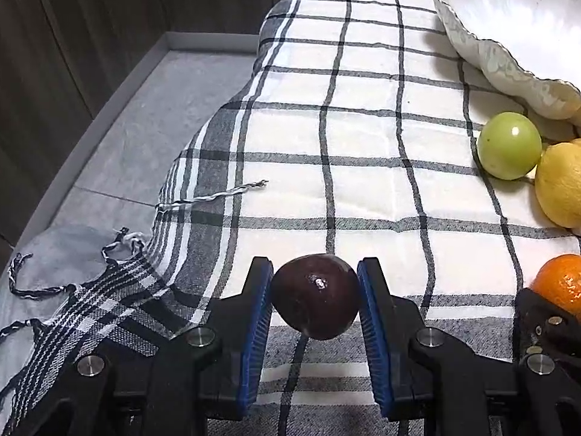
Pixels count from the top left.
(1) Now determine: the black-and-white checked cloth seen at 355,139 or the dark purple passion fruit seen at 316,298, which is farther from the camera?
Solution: The black-and-white checked cloth
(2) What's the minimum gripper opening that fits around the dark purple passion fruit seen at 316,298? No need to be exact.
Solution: 26 millimetres
